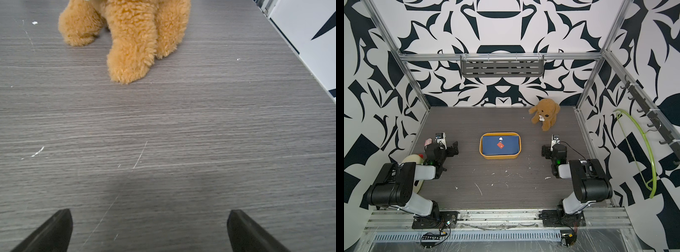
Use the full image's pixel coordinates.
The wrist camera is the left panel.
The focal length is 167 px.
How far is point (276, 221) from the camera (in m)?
0.133
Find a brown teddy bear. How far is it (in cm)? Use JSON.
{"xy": [137, 23], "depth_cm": 17.5}
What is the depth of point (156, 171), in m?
0.147
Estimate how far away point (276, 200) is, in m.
0.142
